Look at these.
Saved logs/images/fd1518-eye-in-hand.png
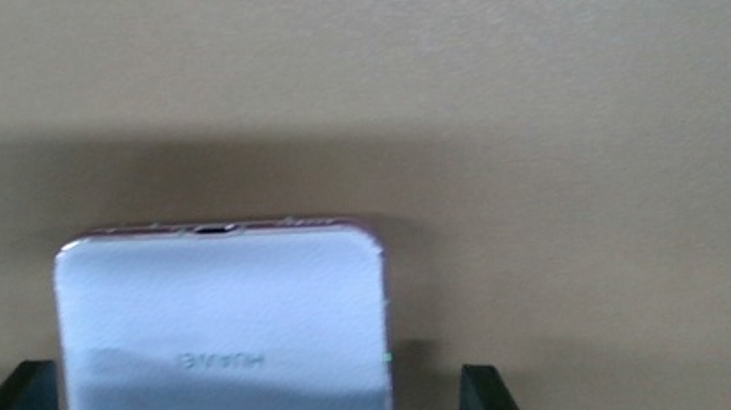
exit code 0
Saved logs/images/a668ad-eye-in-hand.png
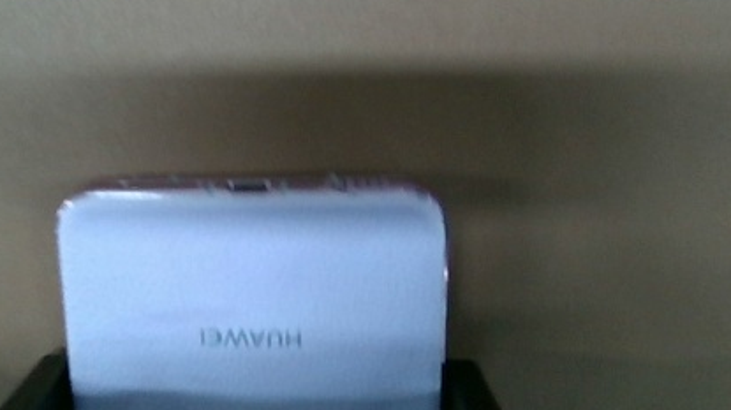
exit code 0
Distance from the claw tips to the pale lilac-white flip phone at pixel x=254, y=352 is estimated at 0.035 metres.
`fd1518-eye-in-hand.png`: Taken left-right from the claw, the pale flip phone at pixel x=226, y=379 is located 0.005 metres to the left.
